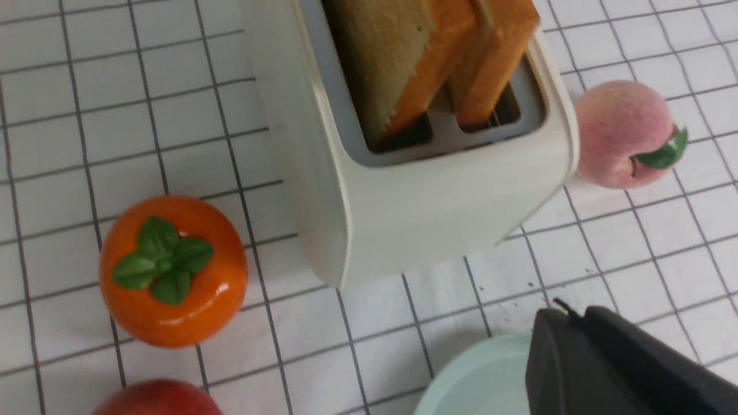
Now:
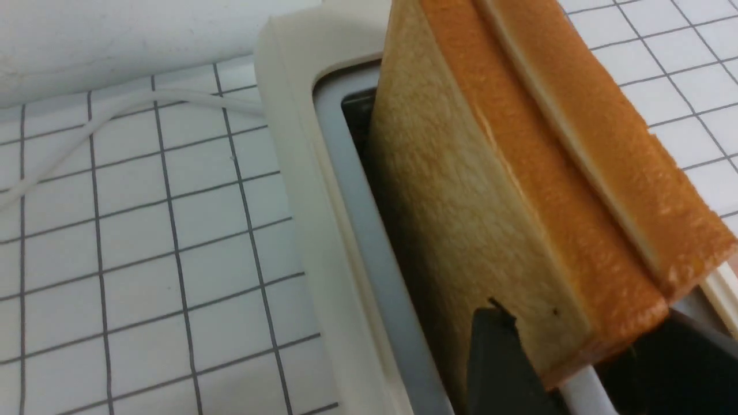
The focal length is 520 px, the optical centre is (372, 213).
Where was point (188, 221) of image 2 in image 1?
[147, 25]
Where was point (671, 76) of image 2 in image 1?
out of view
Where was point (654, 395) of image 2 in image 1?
on the gripper
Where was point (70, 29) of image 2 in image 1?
out of view
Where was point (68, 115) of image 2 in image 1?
out of view
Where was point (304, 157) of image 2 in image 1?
out of view
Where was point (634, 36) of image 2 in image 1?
out of view
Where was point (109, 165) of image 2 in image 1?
out of view
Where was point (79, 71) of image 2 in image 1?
out of view
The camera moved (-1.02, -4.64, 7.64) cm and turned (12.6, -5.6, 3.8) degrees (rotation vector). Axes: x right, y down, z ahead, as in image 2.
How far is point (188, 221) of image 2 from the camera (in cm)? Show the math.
Match in image 1: (147, 25)
Lens distortion: small
Without the rotation = (147, 25) rotated by (-12.6, 5.6, -3.8) degrees = (207, 163)
Disparity in y = 163 − 221 = -58 px
Pixels from centre = 163 − 213 = -50 px
Depth = (focal length × move down − pixels from centre × move ahead) / disparity = (520 × (-4.64) − (-50) × 7.64) / (-58) = (-2412.8 − (-382)) / (-58) = -2030.8 / (-58) = 35.0 cm
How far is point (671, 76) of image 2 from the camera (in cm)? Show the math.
Match in image 1: out of view, so can't triangulate
Estimated depth ≈ 41.7 cm
